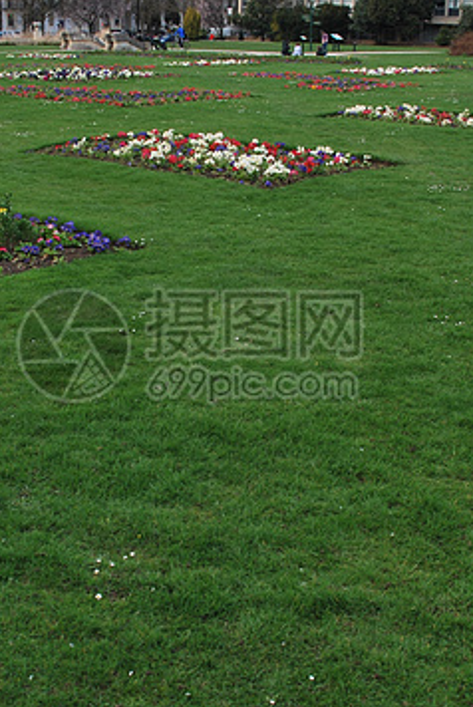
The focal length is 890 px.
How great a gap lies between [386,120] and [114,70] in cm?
1338

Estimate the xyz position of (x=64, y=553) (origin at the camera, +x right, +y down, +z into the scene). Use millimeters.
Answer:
(-731, 849, 3750)

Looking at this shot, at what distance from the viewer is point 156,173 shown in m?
11.3

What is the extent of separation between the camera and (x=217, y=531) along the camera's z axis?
3.95 metres

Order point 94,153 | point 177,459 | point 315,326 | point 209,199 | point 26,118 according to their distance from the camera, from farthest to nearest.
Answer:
point 26,118 → point 94,153 → point 209,199 → point 315,326 → point 177,459

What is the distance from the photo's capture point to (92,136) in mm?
13737

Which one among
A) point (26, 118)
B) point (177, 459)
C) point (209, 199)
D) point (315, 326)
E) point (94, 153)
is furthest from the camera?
point (26, 118)

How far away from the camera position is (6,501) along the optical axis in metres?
4.12

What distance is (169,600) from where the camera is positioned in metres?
3.52

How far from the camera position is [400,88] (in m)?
23.1

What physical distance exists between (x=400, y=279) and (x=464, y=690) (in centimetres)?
467

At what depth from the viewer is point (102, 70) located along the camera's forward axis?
26419 millimetres

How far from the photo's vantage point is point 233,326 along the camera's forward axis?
6.29 m

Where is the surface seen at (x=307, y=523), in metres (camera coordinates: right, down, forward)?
(0.32, 0.77, 4.04)

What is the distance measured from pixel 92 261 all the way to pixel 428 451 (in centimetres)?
392

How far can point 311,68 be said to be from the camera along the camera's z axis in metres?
31.5

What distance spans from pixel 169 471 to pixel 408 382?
1808 mm

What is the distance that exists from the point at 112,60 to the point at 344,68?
964cm

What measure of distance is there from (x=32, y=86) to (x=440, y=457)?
68.0 feet

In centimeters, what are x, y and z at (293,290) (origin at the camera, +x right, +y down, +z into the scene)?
(44, -49, 696)

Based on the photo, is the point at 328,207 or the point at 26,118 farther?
the point at 26,118

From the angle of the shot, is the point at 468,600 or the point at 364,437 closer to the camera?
the point at 468,600

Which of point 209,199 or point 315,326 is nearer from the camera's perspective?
point 315,326
